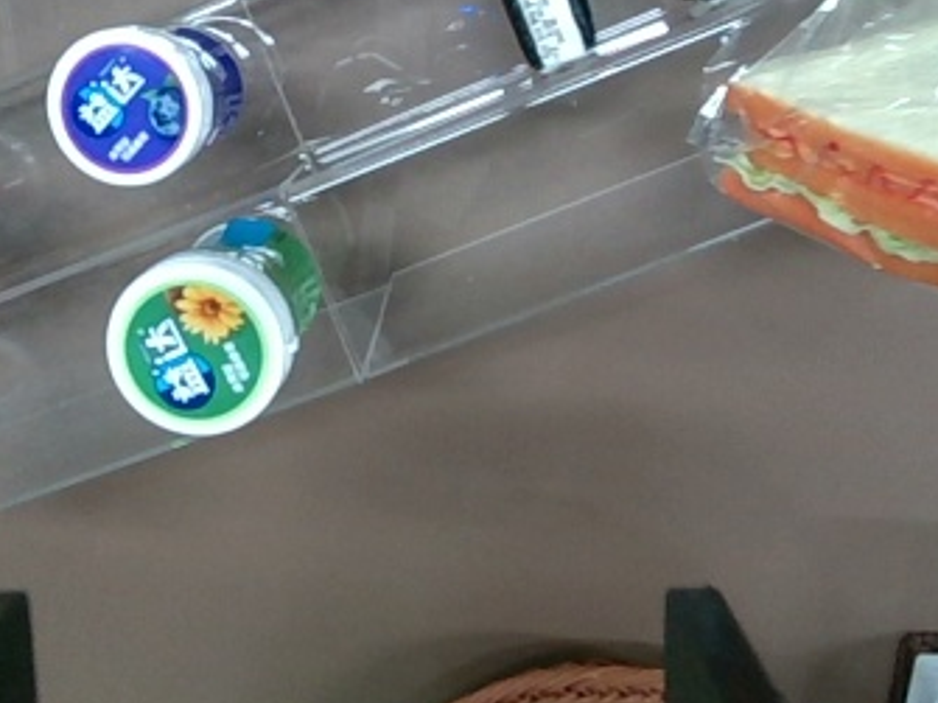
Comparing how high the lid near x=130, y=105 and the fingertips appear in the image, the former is higher.
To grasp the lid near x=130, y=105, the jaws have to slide left.
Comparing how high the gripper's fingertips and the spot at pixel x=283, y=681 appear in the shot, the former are higher.
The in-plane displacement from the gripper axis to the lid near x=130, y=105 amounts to 9.4cm to the left and 6.8cm up.
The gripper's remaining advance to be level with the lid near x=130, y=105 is 22.7cm.
